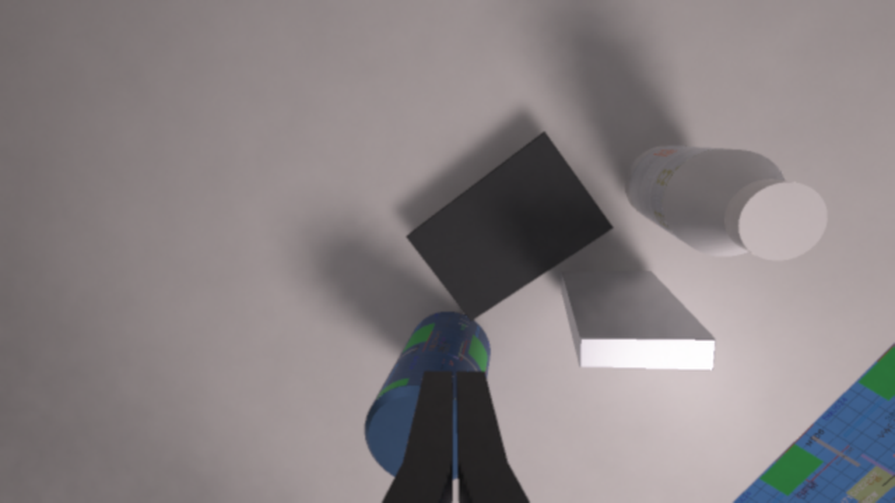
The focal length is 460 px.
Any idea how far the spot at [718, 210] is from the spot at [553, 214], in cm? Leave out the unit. 12
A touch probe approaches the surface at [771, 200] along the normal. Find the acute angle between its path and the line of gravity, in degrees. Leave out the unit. 0
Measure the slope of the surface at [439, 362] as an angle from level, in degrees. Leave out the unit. 90
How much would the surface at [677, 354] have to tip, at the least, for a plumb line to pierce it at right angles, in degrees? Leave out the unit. 0
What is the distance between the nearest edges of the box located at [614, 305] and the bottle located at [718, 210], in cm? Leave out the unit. 4
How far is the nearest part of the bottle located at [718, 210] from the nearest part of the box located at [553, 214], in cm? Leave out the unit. 2
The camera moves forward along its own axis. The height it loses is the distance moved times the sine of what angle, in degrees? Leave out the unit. 73
